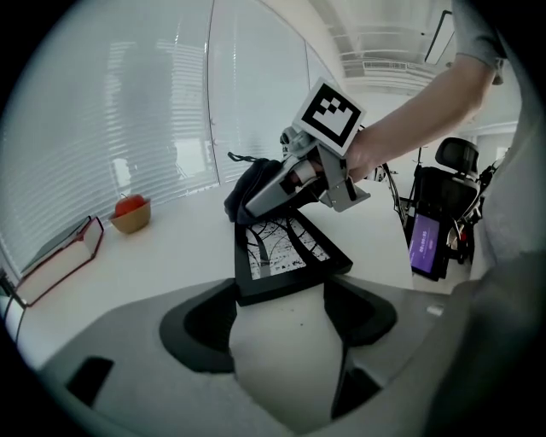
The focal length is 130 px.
Prompt: Is distance camera to the cloth @ x=252, y=183 smaller than 200 mm? Return a boolean.
Response: true

Prompt: distance camera the spot at pixel x=364, y=294
Response: approximately 62 mm

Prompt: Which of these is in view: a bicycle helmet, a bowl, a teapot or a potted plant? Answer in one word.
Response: Bowl

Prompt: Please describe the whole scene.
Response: A person's arm reaches over a white table, with a handheld gripper device bearing a black and white square marker, which is at a dark bunched cloth above a black-framed picture of bare trees. A small bowl holding something red and a thick book-like item sit to the left, near glass panels with blinds. On the right, beyond the table, there is dark equipment with a lit purple screen.

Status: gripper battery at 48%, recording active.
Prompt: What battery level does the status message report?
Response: The status message reports a gripper battery level of 48%.

Prompt: The spot at pixel x=232, y=173: less than 1400 mm from camera? Return a boolean.
Response: true

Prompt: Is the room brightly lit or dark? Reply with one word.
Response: Bright

